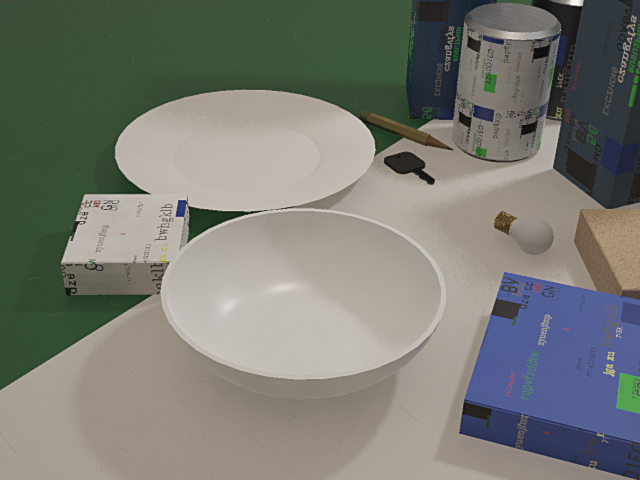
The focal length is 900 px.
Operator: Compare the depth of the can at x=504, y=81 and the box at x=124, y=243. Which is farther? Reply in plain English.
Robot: That's the can.
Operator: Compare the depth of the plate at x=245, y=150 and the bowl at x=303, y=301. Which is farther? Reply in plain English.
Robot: That's the plate.
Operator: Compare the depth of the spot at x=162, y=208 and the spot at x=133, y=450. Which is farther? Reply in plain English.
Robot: That's the spot at x=162, y=208.
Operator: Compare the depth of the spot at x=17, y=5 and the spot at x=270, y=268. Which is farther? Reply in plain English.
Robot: That's the spot at x=17, y=5.
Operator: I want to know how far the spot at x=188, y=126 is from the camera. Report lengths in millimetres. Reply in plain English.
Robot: 761 mm.
